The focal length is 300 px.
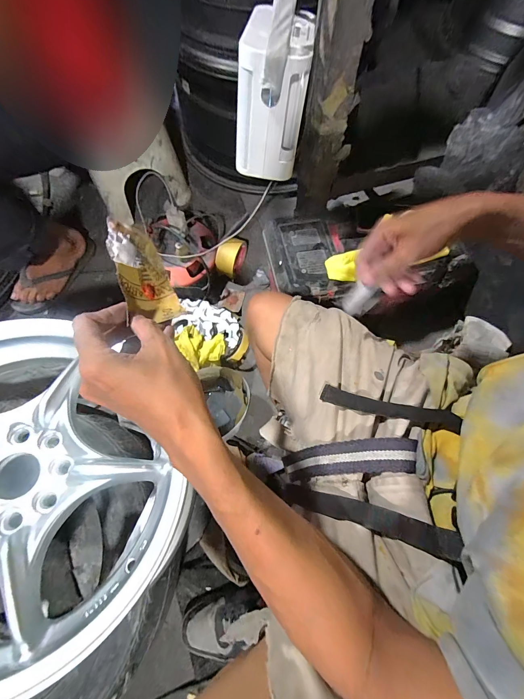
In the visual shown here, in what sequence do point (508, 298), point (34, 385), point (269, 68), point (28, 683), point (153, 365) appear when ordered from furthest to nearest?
point (508, 298)
point (34, 385)
point (269, 68)
point (28, 683)
point (153, 365)

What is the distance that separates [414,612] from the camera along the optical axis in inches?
10.88

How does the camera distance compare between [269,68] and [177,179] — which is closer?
[269,68]

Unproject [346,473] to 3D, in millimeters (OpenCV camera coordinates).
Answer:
(100, 149, 353)

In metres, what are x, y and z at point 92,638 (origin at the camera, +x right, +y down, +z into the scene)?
(-0.166, 0.284, 0.281)

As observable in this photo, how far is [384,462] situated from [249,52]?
533 millimetres

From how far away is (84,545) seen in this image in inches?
23.96

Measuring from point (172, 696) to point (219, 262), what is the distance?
2.969 ft

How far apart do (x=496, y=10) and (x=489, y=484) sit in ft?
3.849

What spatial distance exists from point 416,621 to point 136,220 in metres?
1.000

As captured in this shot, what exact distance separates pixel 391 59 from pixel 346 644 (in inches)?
55.48

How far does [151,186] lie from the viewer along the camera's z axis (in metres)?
0.905

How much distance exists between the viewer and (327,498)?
1.124 feet

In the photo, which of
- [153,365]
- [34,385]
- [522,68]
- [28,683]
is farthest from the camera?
[522,68]

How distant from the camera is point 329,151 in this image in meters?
0.571

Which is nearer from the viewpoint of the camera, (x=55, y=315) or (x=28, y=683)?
(x=28, y=683)

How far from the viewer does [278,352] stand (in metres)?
0.513

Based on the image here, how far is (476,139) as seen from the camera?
67.3 cm

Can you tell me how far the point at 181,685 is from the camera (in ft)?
1.773

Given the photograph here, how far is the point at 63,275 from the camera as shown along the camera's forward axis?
2.588ft

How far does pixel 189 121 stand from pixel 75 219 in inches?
16.58

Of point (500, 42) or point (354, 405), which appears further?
point (500, 42)

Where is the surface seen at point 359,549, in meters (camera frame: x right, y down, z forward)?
(0.105, 0.217, 0.316)
